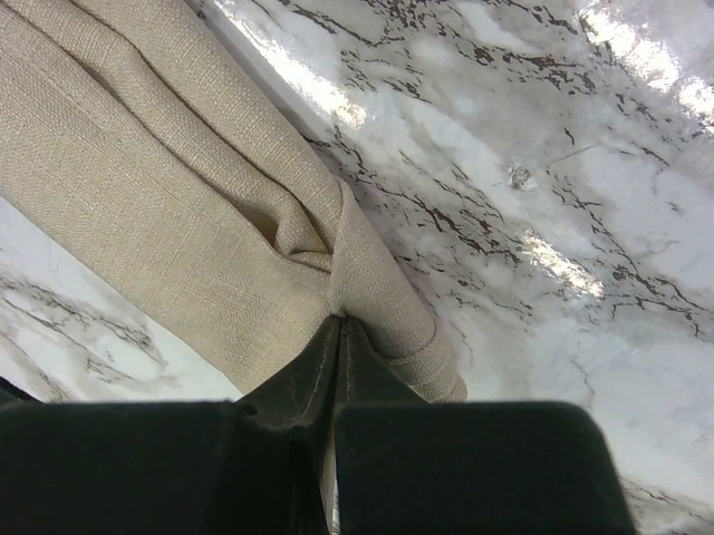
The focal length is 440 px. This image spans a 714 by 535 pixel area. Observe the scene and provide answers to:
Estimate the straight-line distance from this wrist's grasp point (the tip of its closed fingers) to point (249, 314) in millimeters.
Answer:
33

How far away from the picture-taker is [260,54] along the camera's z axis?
12.2 cm

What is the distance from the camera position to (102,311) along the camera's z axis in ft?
0.67

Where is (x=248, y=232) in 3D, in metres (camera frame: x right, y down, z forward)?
(-0.034, -0.011, 0.133)

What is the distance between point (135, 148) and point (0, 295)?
15.6 centimetres

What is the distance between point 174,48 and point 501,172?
0.09 metres

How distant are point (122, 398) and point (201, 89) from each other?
188mm

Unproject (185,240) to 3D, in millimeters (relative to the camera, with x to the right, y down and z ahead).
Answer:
(-55, -9, 138)

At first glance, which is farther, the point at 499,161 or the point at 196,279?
the point at 196,279

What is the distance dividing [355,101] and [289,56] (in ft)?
0.07

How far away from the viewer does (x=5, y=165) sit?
0.436ft

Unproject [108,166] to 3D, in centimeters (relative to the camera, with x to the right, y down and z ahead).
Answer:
(-7.6, -3.1, 13.0)

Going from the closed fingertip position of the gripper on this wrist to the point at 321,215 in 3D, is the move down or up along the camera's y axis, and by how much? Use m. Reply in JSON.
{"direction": "up", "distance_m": 0.036}

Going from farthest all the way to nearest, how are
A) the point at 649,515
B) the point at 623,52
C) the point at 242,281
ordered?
the point at 649,515
the point at 242,281
the point at 623,52

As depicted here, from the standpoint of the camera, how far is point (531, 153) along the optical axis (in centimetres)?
11.6

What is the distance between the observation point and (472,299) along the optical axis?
0.14 metres

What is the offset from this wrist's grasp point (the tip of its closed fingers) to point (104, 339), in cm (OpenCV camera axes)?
(-12.0, 1.5, 6.5)

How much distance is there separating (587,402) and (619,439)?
0.83 inches

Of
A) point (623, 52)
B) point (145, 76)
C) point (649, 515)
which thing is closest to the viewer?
point (623, 52)

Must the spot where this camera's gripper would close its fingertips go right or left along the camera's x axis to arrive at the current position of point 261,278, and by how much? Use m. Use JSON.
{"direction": "left", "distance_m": 0.026}

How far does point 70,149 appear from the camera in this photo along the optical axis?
0.13 meters

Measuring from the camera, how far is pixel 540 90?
0.354ft

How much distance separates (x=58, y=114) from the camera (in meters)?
0.12

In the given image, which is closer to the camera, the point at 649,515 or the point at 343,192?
the point at 343,192

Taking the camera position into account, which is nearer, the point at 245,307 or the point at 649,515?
the point at 245,307

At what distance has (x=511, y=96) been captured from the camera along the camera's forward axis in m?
0.11

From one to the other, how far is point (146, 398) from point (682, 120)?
0.821ft
